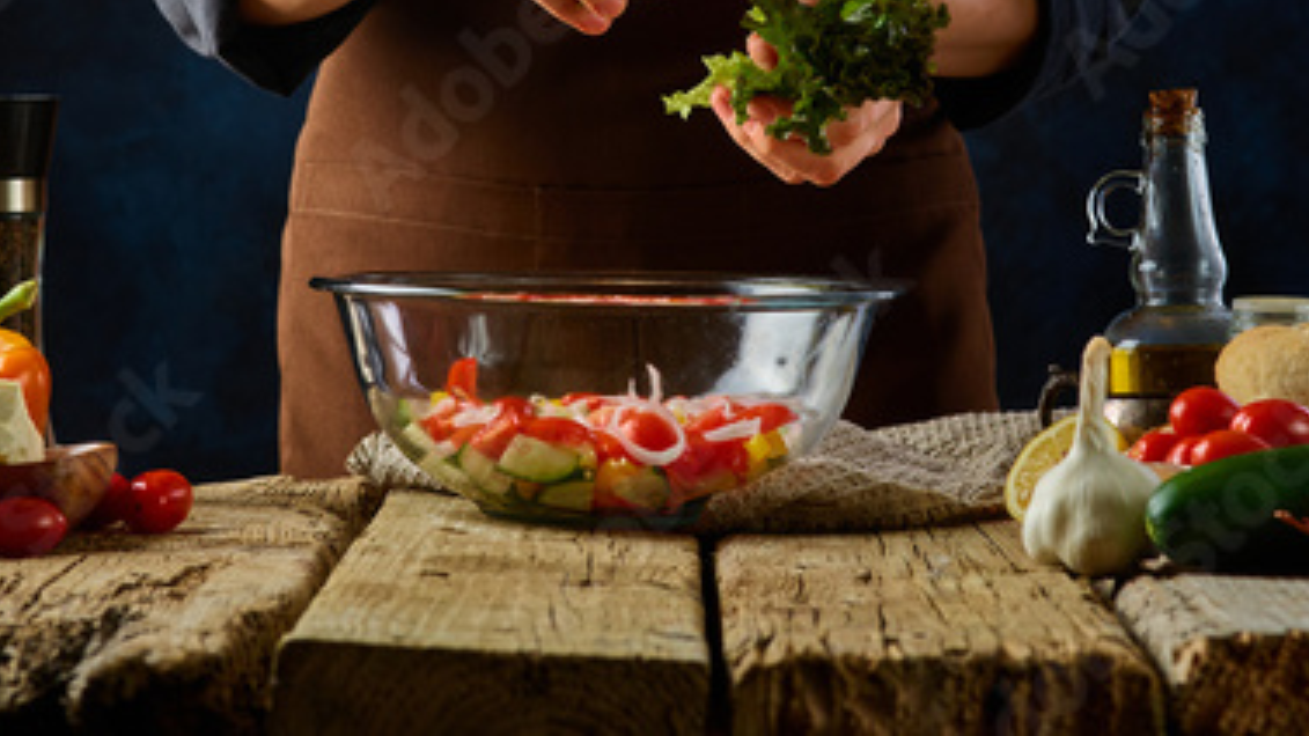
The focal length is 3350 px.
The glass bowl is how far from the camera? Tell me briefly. Depth: 1.38 metres.
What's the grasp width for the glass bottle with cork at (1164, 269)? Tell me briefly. Maybe 0.07 metres.
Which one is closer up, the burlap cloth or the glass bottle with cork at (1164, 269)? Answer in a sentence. Pretty sure it's the burlap cloth.
